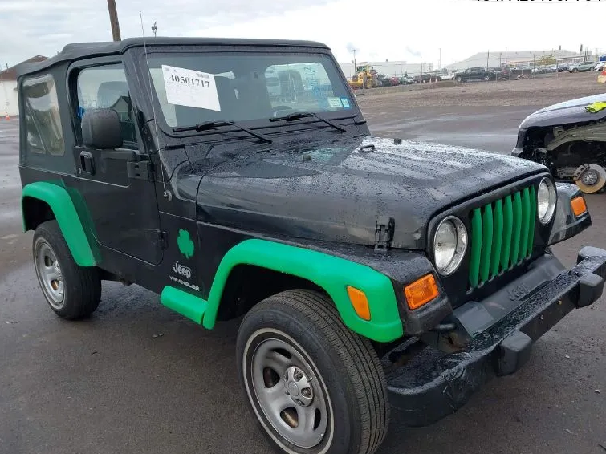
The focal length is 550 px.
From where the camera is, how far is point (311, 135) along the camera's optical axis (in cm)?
365

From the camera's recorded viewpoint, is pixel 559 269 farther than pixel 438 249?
Yes

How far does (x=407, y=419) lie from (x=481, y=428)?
2.94ft

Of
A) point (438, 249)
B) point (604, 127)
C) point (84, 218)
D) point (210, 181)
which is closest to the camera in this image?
point (438, 249)

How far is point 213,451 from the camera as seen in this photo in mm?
2831

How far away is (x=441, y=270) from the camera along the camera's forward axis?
7.74 feet

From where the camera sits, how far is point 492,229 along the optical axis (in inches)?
100

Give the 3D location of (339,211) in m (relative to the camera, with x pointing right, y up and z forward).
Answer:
(0.16, 0.07, 2.40)

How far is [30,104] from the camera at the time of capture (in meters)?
4.42

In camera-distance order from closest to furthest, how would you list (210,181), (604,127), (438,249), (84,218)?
1. (438,249)
2. (210,181)
3. (84,218)
4. (604,127)

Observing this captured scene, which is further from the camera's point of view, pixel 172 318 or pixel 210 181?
pixel 172 318

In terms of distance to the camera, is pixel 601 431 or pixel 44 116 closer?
pixel 601 431

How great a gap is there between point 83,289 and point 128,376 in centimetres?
98

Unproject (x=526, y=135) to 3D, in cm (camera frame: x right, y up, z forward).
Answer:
(308, 126, 758)

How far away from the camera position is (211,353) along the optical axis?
3834 millimetres

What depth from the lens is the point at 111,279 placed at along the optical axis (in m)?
4.26

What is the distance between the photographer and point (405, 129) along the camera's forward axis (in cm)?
1594

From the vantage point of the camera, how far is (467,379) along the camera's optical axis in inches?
88.0

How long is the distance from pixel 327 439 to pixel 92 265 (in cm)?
242

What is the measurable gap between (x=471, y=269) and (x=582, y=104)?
6.11m

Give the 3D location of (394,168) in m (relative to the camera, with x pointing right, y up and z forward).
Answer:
(0.45, 0.29, 2.70)

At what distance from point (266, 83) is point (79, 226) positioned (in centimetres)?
169

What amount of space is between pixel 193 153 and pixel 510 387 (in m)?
2.27
